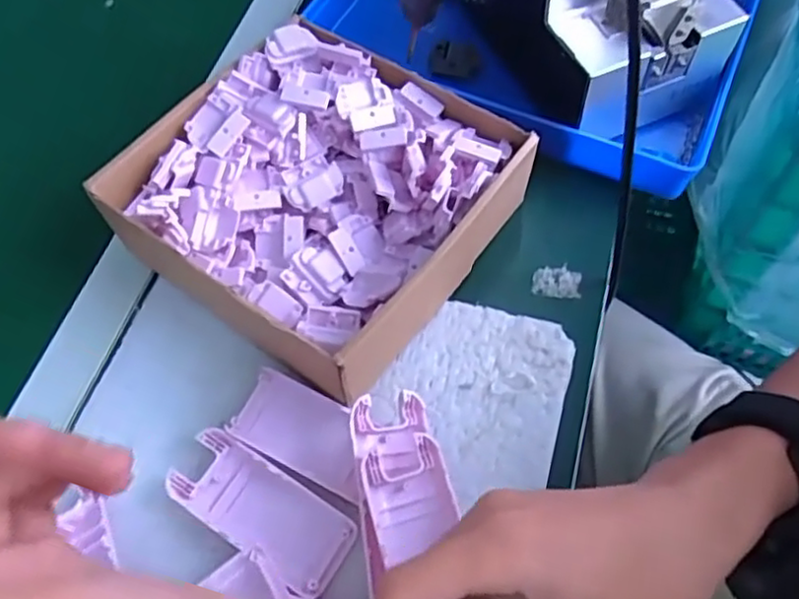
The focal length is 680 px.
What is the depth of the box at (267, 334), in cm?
43.7
